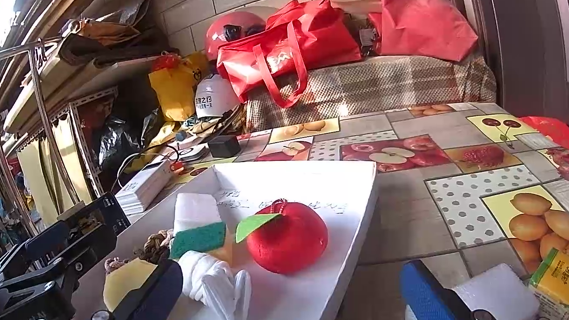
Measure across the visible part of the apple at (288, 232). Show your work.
True size: about 6.5 cm
Endpoints: (255, 262), (314, 210)
Size in pixels = sqrt((314 - 255)^2 + (262 - 210)^2) = 79 px
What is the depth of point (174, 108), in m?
0.890
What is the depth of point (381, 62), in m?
0.605
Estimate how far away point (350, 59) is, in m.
0.657
